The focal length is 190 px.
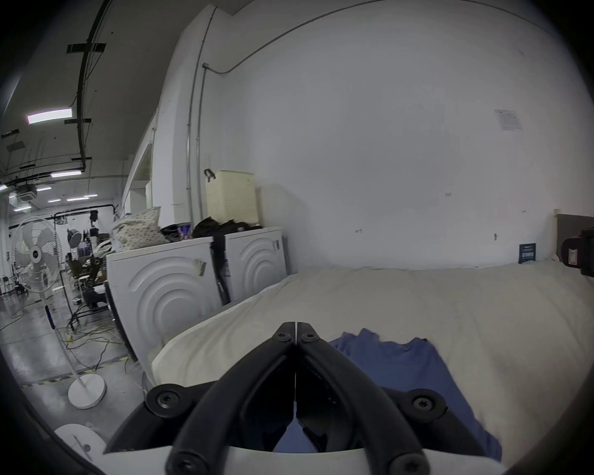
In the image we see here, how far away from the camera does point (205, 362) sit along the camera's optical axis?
1.378 feet

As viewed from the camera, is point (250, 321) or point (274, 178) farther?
point (274, 178)

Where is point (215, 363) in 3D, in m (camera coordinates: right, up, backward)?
(-0.233, -0.355, -0.417)

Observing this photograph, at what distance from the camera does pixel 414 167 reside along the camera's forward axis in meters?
1.01

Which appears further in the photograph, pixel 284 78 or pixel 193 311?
pixel 284 78

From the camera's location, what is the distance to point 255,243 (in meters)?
1.25

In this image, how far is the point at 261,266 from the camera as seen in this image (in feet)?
4.19

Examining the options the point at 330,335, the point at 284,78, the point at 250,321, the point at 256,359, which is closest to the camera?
the point at 256,359

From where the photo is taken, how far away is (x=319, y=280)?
105.8cm

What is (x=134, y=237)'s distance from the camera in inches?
25.57

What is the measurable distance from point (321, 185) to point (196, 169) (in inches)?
54.58

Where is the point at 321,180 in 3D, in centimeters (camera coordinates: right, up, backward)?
(18.6, 44.4, -139.9)

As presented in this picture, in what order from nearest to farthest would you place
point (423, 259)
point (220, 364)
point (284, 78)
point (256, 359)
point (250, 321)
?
1. point (256, 359)
2. point (220, 364)
3. point (250, 321)
4. point (423, 259)
5. point (284, 78)

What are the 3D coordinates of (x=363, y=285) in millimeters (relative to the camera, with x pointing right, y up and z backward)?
(338, -246, -890)

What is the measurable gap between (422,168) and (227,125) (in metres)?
2.13

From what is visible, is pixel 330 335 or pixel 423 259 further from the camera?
pixel 423 259

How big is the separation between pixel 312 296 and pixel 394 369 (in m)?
0.54

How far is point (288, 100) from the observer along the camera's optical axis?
4.708 feet

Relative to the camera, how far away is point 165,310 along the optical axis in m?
0.69

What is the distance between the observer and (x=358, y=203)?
126.3 cm

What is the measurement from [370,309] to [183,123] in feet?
7.88

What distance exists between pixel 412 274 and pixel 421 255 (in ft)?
0.75

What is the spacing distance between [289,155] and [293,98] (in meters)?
0.57
